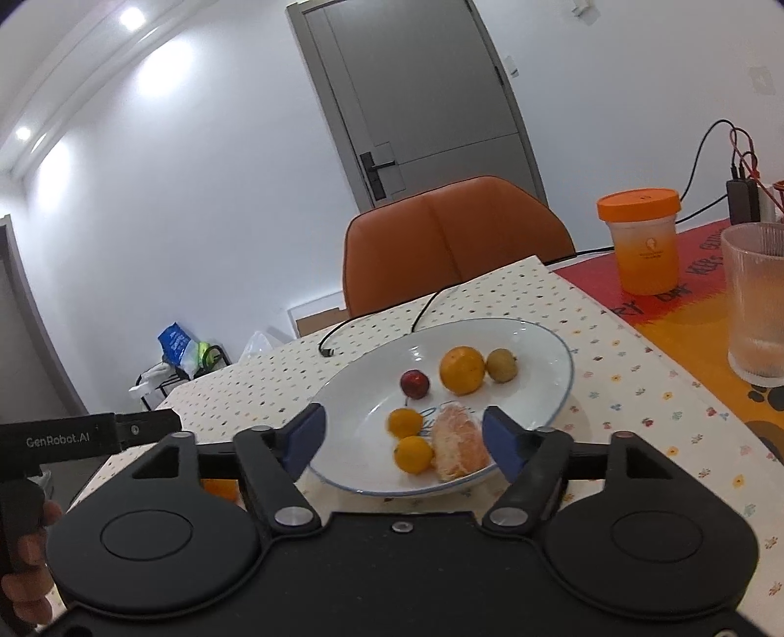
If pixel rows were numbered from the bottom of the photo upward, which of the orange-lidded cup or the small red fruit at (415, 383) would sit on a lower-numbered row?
the small red fruit
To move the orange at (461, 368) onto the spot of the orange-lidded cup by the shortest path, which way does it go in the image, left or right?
right
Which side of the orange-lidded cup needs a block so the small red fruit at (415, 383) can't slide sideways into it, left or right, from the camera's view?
left
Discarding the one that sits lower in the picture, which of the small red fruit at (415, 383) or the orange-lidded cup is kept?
the orange-lidded cup
